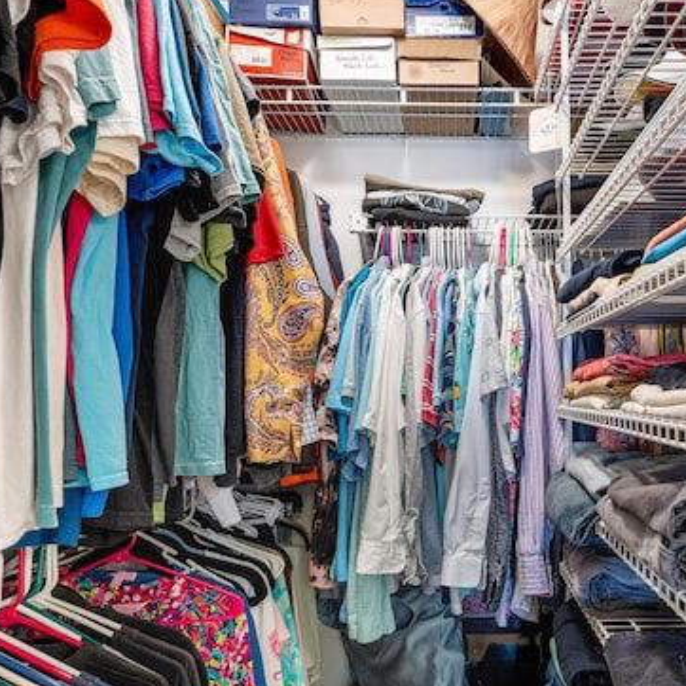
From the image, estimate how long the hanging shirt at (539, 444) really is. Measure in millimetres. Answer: ~702mm.
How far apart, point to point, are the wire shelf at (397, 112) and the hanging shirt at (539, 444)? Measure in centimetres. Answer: ~96.9cm.
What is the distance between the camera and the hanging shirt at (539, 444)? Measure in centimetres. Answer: ~172.6cm.
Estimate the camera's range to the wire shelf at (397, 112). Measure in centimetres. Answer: ~206.5cm.
